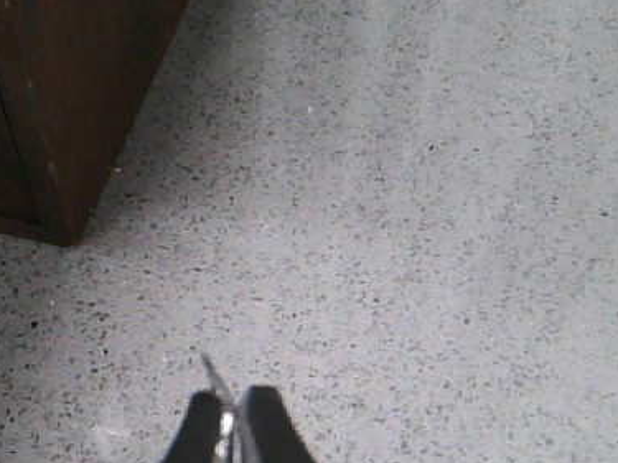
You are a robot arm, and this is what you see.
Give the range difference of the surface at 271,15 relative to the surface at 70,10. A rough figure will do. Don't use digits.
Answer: fifteen centimetres
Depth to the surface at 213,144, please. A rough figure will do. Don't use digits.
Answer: thirty-six centimetres
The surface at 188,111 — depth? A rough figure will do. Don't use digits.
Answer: thirty-eight centimetres
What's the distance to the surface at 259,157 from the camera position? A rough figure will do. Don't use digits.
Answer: thirty-six centimetres
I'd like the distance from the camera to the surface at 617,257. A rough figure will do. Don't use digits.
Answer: thirty-four centimetres
